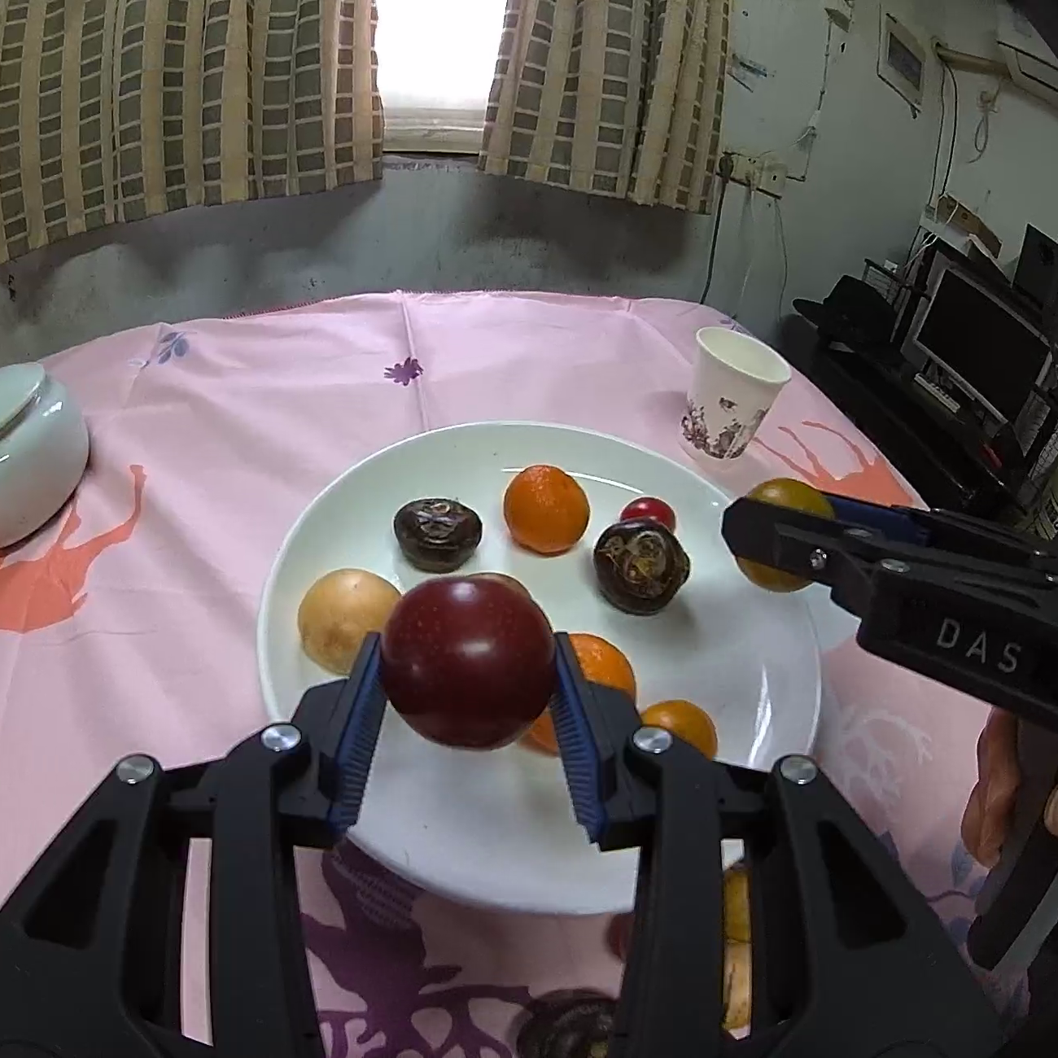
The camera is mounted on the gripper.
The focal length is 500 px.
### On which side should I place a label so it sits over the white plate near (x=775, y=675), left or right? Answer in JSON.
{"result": "right"}

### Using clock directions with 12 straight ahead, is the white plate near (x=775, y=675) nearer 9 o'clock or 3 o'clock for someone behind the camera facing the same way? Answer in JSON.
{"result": "3 o'clock"}

